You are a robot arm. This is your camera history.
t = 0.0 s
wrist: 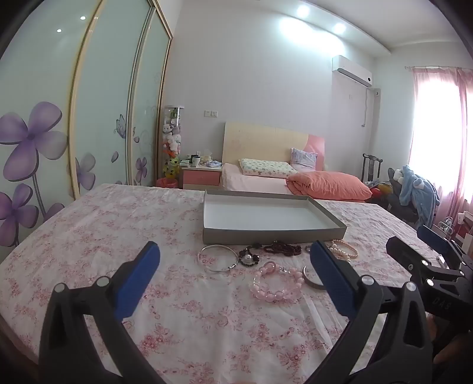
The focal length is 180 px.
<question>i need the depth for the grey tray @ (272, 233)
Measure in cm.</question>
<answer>33.2 cm</answer>
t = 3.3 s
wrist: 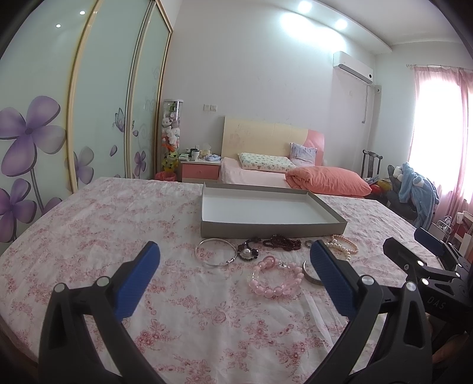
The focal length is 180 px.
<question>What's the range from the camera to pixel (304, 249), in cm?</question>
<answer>31.6 cm</answer>
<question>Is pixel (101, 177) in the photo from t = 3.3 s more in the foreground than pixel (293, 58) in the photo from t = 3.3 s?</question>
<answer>Yes</answer>
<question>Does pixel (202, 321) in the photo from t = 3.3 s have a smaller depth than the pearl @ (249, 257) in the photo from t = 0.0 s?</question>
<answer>Yes</answer>
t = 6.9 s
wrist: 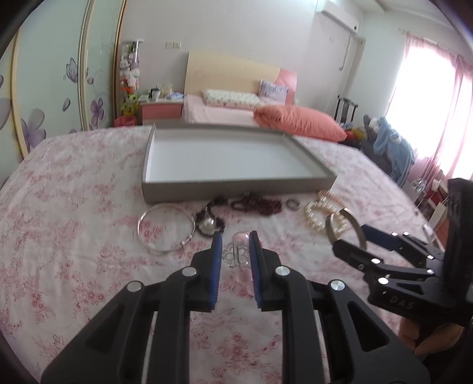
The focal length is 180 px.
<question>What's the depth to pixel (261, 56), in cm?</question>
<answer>184.2 cm</answer>
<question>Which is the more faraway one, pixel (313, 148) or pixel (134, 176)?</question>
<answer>Pixel (313, 148)</answer>
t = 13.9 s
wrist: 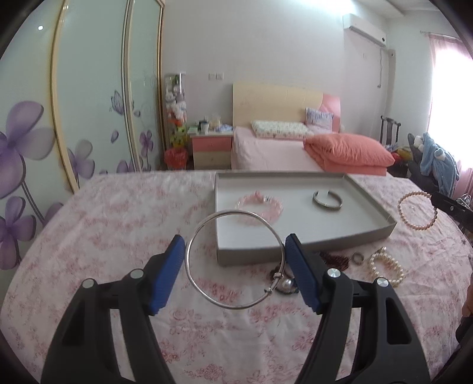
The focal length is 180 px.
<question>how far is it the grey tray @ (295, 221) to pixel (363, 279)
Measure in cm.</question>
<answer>15.4 cm</answer>
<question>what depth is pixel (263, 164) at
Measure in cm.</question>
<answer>127.1 cm</answer>
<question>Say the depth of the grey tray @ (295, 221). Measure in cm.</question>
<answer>29.9 cm</answer>
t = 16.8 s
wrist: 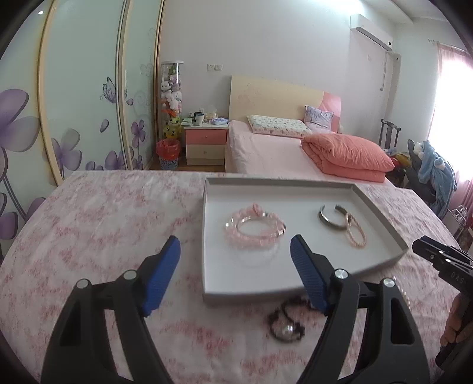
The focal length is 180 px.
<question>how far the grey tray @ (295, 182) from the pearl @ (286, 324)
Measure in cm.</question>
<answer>25.4 cm</answer>
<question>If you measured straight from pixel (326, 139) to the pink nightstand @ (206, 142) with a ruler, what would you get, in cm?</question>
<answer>120.5 cm</answer>
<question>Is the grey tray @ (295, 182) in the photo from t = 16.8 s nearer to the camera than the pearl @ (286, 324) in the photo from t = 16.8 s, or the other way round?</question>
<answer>The pearl</answer>
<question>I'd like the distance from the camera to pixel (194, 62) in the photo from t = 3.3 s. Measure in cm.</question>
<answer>189.9 cm</answer>
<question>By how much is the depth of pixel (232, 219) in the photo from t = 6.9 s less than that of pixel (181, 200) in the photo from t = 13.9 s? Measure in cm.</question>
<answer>12.1 cm</answer>
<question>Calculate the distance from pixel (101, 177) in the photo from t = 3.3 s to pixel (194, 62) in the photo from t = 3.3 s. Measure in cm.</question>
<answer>215.2 cm</answer>
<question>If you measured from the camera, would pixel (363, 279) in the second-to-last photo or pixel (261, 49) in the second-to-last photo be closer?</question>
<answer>Pixel (363, 279) in the second-to-last photo</answer>
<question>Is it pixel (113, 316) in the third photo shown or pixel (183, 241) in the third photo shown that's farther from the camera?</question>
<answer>Pixel (183, 241) in the third photo shown</answer>
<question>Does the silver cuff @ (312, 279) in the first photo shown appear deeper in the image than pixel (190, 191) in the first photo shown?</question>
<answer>No</answer>
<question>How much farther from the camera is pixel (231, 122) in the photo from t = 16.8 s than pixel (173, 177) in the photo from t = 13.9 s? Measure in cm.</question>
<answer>152.0 cm</answer>
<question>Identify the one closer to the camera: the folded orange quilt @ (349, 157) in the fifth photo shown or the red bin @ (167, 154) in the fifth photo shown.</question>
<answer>The folded orange quilt</answer>
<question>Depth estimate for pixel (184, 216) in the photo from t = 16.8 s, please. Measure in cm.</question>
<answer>27.5 cm</answer>
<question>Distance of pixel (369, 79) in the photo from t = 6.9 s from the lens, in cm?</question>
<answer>187.9 cm</answer>
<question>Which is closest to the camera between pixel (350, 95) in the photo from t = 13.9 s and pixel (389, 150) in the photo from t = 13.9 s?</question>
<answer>Pixel (389, 150) in the photo from t = 13.9 s</answer>
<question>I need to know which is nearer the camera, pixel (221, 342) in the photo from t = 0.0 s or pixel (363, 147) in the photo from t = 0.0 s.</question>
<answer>Pixel (221, 342) in the photo from t = 0.0 s</answer>
